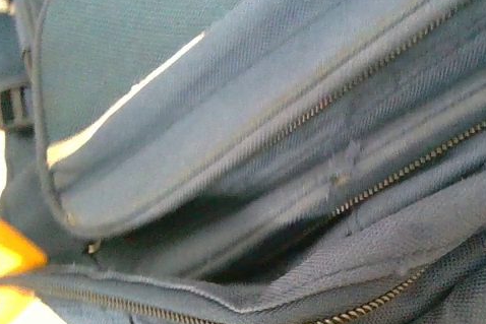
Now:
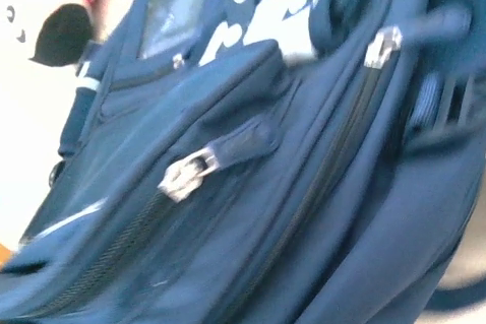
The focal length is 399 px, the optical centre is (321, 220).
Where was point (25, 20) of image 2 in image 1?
out of view
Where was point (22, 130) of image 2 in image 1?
out of view
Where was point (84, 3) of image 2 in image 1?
out of view
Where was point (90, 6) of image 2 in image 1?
out of view
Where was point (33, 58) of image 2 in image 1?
out of view
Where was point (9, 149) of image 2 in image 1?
out of view
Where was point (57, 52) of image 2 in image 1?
out of view
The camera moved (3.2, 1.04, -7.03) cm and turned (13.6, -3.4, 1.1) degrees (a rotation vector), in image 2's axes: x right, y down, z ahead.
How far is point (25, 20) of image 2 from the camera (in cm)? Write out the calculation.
Same point in image 1: out of view, so can't triangulate
Estimated depth ≈ 45.2 cm
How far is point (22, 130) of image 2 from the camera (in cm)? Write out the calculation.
Same point in image 1: out of view, so can't triangulate
Estimated depth ≈ 59.4 cm
